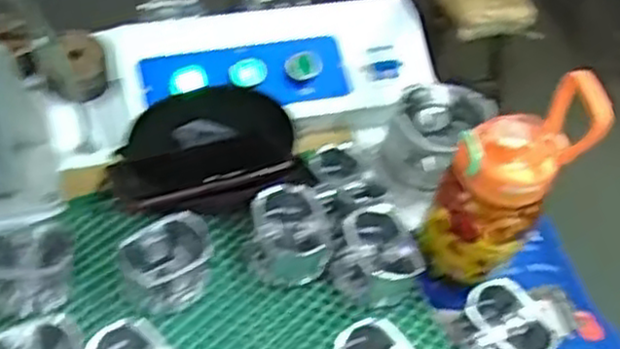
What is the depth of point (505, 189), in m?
0.574
